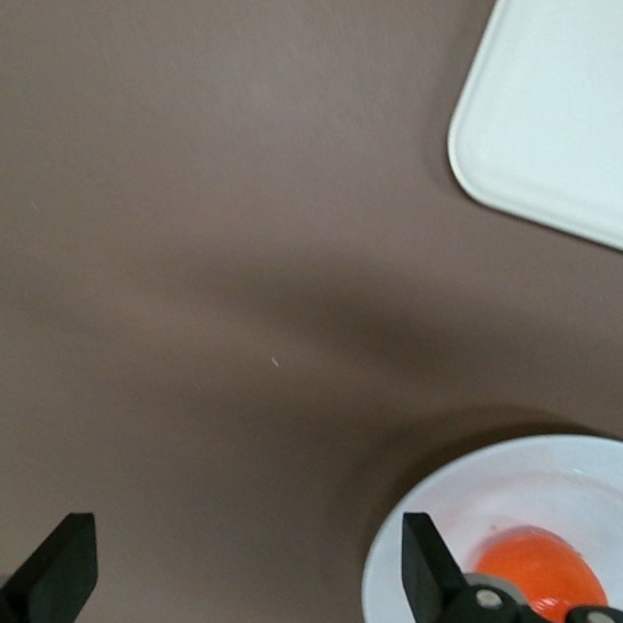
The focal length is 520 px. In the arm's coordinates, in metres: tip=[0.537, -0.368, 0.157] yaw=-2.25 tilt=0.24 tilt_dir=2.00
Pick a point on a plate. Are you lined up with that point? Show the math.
Plate: pixel (622, 503)
Where the gripper would land: (295, 344)
Offset right in the picture ≈ 0.203 m
Offset up in the picture ≈ -0.096 m
Picture right, in the arm's axes = (cos(yaw), sin(yaw)) = (cos(-2.25), sin(-2.25)) = (-0.628, -0.778)
Picture up, in the arm's axes = (-sin(yaw), cos(yaw)) = (0.778, -0.628)
Move = offset right × picture right + offset up × picture up = 0.203 × (-0.628, -0.778) + (-0.096) × (0.778, -0.628) = (-0.202, -0.098) m
New position = tip + move = (0.537, -0.368) + (-0.202, -0.098) = (0.335, -0.466) m
Length of the move = √((-0.202)² + (-0.098)²) = 0.225 m
Lined up (within 0.02 m)? 0.225 ≥ 0.02, so no
